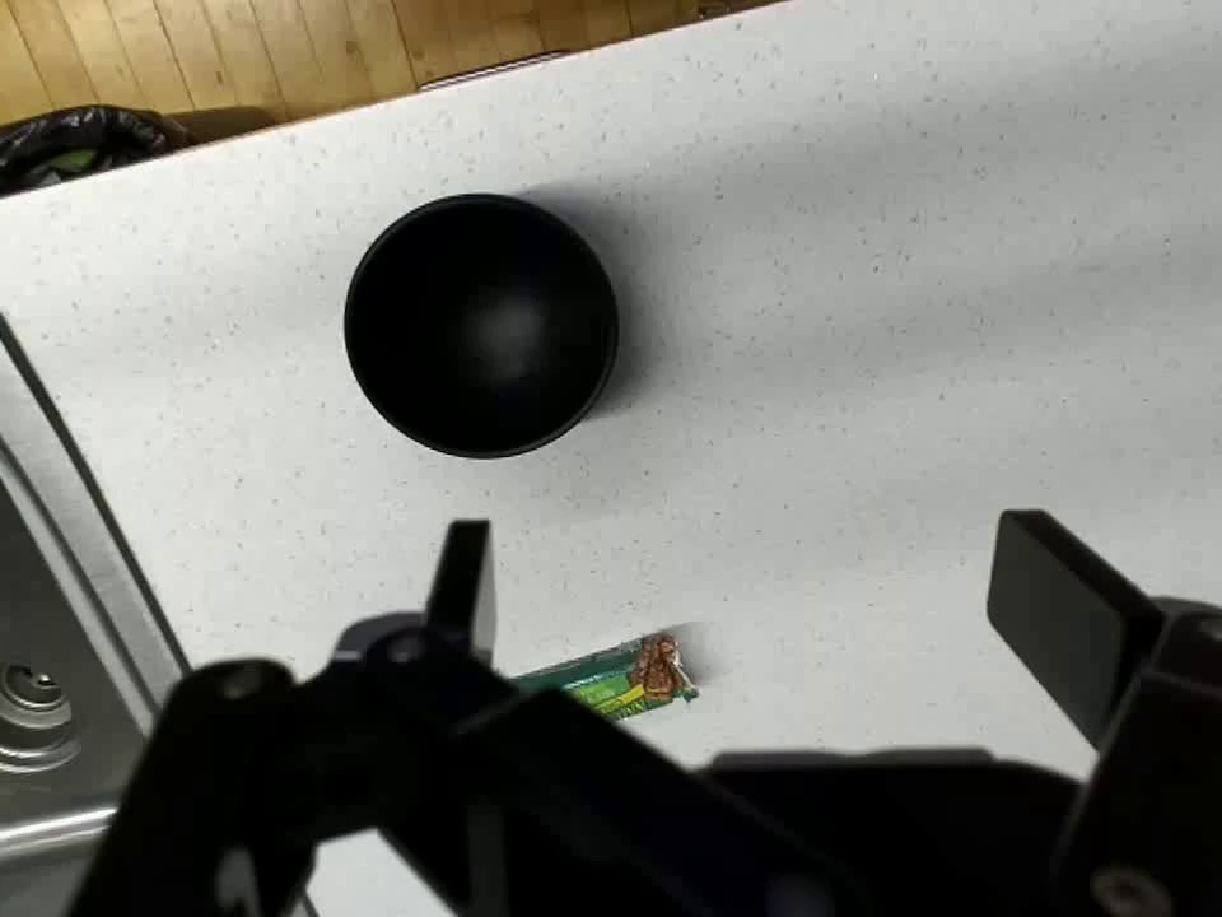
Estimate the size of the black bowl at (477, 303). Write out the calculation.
Real size ≈ 12.0 cm
Edge pixels: (345, 326), (618, 326)
Apparent size = 618 - 345 = 273 px
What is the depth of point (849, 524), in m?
0.53
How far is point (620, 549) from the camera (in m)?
0.53
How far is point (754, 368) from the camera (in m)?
0.49
